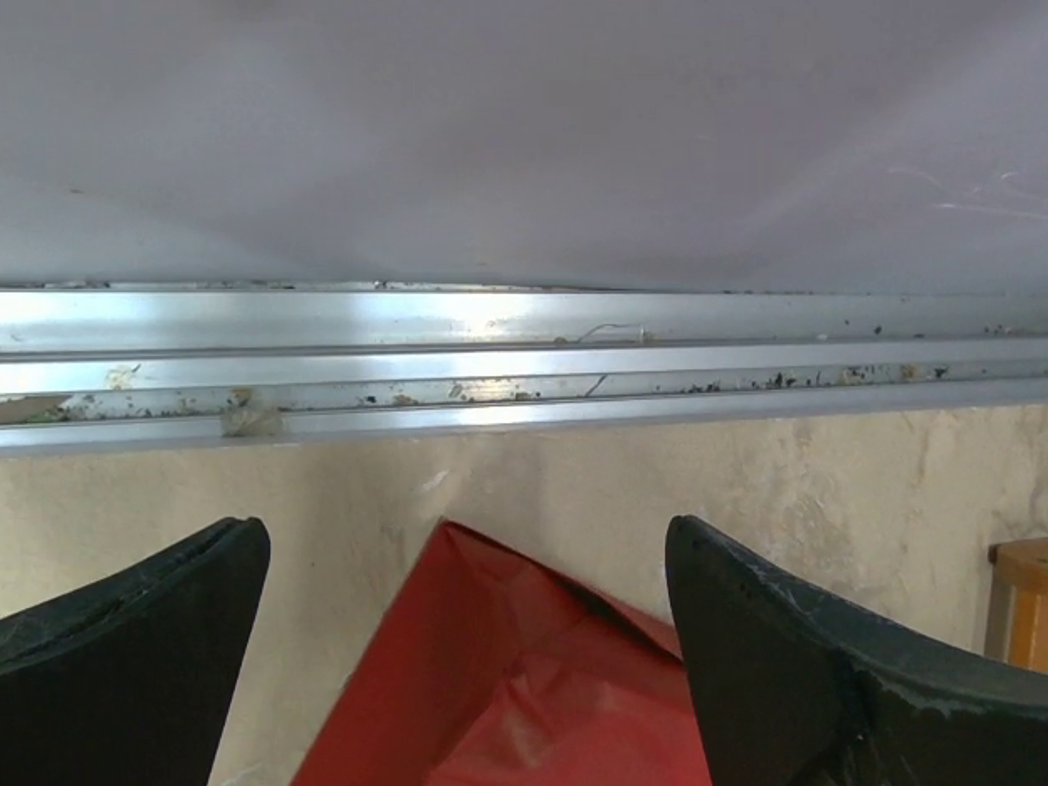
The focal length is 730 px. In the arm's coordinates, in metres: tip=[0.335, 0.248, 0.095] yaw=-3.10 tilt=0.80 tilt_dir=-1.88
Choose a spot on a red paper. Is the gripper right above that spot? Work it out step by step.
Red paper: at (516, 704)
Where the gripper would land: (386, 460)
Offset right in the picture ≈ 0.013 m
Offset up in the picture ≈ -0.042 m
Picture right, in the arm's axes = (cos(yaw), sin(yaw)) = (cos(-3.10), sin(-3.10)) = (-0.999, -0.042)
Picture up, in the arm's axes = (-sin(yaw), cos(yaw)) = (0.042, -0.999)
Move = offset right · picture right + offset up · picture up = 0.013 · (-0.999, -0.042) + (-0.042) · (0.042, -0.999) = (-0.015, 0.041) m
Goal = tip + move = (0.335, 0.248) + (-0.015, 0.041) = (0.320, 0.289) m
Distance to move = √((-0.015)² + 0.041²) = 0.044 m
Lined up (within 0.02 m)? 0.044 ≥ 0.02, so no
